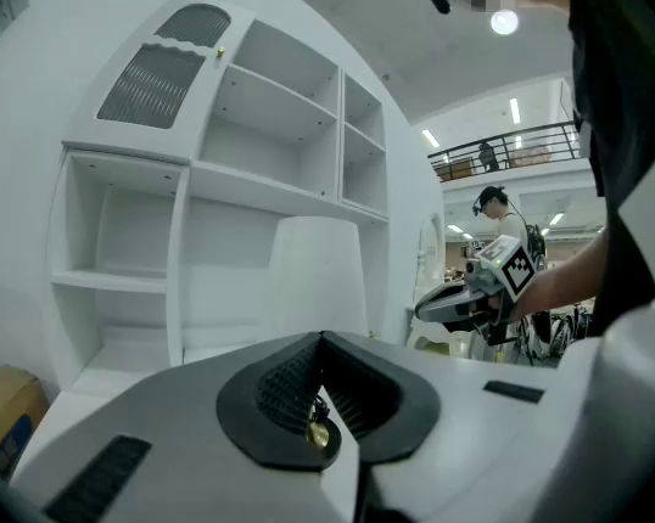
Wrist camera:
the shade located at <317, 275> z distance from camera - 20 centimeters
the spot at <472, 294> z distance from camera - 22 centimeters
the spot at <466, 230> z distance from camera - 461 centimeters
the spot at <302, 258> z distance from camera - 20 centimeters
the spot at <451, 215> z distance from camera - 462 centimeters
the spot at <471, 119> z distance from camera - 270 centimeters
